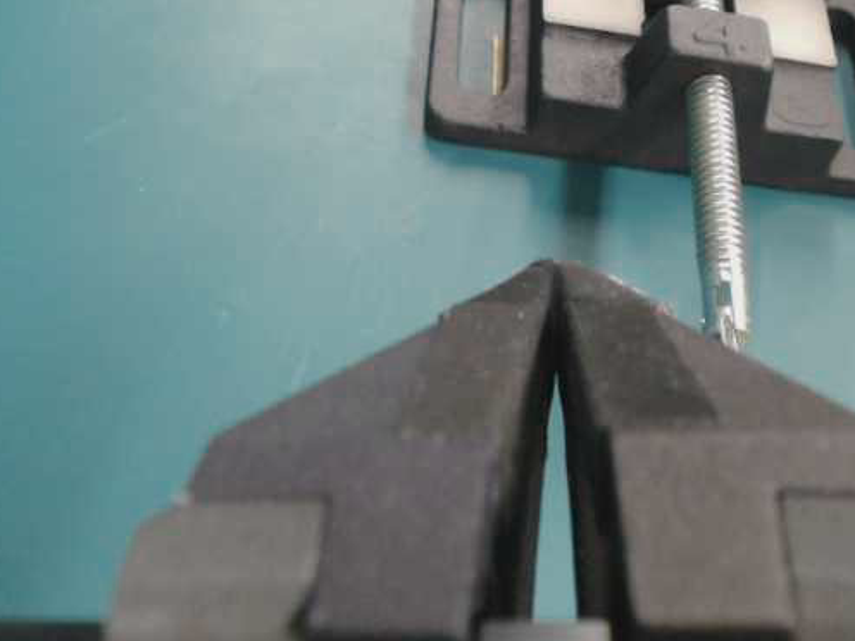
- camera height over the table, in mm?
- Approximately 266 mm
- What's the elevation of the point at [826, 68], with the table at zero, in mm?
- Approximately 29 mm
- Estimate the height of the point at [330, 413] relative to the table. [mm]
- Approximately 196 mm
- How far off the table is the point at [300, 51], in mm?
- Approximately 0 mm
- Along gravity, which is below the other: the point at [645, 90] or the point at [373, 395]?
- The point at [645, 90]
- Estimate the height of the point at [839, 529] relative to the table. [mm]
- Approximately 211 mm
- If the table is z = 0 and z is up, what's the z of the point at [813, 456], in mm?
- Approximately 209 mm
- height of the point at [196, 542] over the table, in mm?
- Approximately 204 mm
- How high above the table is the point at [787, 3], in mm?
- Approximately 30 mm
